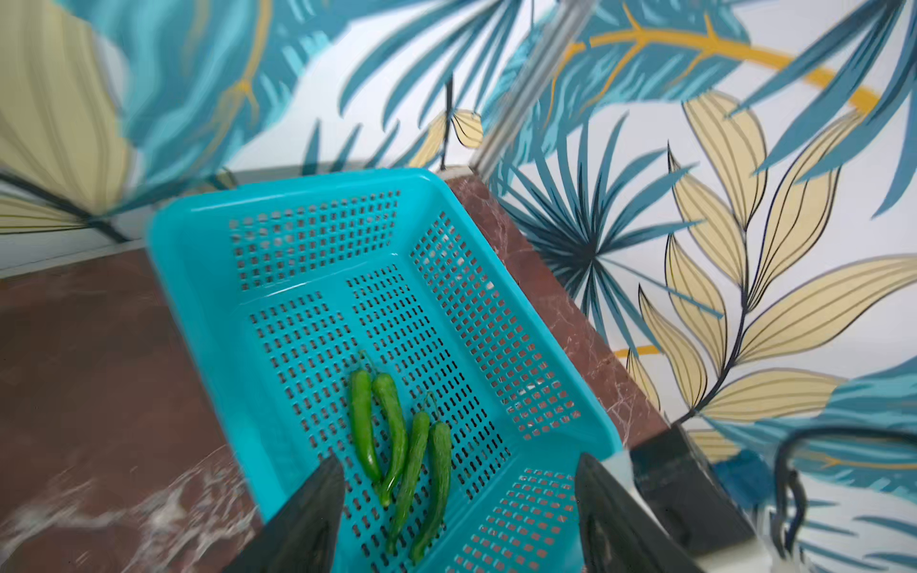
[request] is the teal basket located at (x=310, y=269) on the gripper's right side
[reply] no
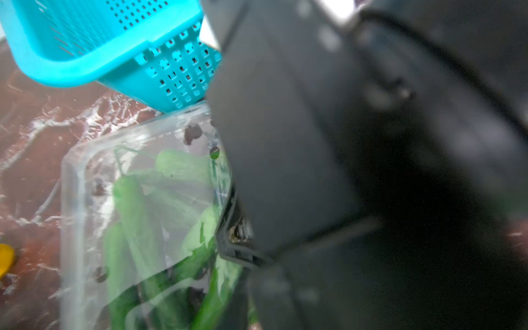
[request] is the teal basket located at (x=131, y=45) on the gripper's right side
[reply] no
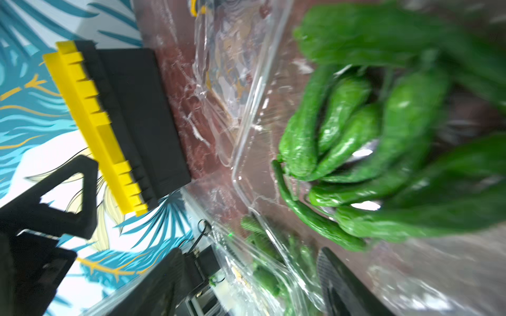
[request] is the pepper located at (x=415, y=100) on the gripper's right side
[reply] yes
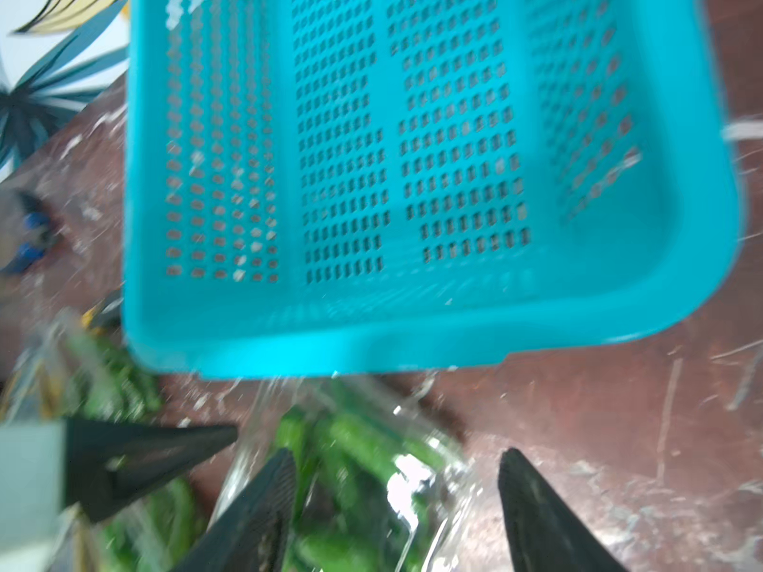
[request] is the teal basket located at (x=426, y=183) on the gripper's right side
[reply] yes
